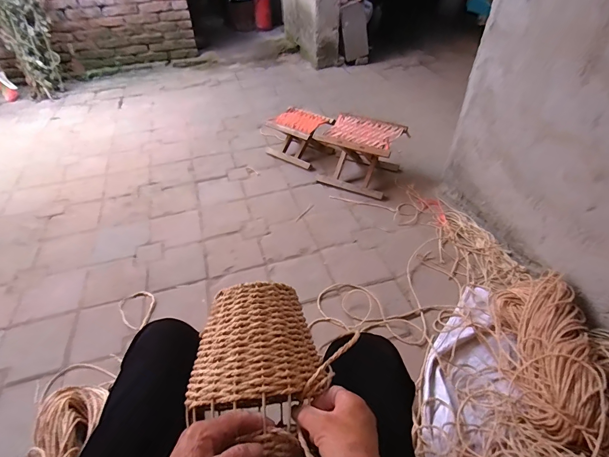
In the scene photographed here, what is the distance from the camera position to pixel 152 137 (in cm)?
199.3

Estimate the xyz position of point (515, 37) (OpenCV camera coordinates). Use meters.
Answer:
(0.633, -0.575, 1.028)

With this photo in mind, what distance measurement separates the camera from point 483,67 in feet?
3.81

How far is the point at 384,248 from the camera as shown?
1.28m

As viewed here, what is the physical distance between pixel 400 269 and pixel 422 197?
462mm

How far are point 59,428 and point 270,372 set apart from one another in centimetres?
66.3

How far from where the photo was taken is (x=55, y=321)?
3.553 feet

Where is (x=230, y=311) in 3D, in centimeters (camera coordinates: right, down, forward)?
(-9.5, 10.7, 44.1)

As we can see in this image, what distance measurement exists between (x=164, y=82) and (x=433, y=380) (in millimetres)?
2637

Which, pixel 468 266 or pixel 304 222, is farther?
pixel 304 222

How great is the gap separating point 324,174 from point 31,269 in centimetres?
124.0

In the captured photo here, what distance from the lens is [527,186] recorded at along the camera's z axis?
1.12m

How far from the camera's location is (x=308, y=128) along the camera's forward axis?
163.6 centimetres

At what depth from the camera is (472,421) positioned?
850 millimetres

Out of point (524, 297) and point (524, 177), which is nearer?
point (524, 297)

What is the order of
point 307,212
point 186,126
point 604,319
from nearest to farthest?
1. point 604,319
2. point 307,212
3. point 186,126

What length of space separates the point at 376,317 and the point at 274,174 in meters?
0.89

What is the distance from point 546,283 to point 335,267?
63.9 cm

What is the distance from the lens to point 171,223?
142.5 centimetres

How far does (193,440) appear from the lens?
12.30 inches

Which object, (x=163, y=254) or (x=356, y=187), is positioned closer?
(x=163, y=254)

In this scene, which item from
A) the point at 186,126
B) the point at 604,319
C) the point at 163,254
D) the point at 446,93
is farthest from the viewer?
the point at 446,93

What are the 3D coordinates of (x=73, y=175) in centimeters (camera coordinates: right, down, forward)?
(-117.6, -26.9, 173.9)
